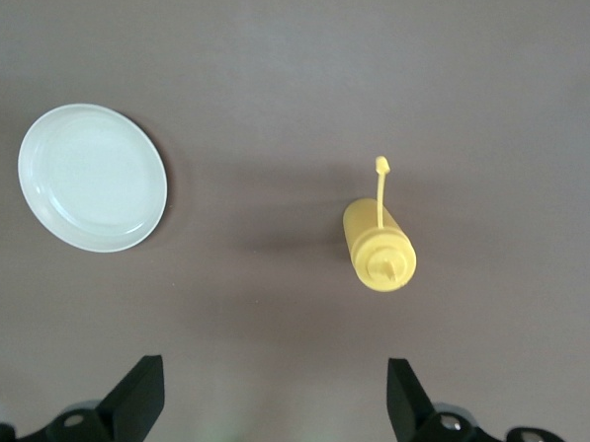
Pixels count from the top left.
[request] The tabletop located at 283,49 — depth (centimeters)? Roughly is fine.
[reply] 48 centimeters
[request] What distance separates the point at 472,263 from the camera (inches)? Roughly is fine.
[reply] 21 inches
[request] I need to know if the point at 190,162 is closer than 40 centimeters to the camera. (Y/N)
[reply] N
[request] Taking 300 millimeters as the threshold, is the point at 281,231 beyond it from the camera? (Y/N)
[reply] Y
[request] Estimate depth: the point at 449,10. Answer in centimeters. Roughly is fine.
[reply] 46 centimeters
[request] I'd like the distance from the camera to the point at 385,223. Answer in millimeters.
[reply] 405 millimeters
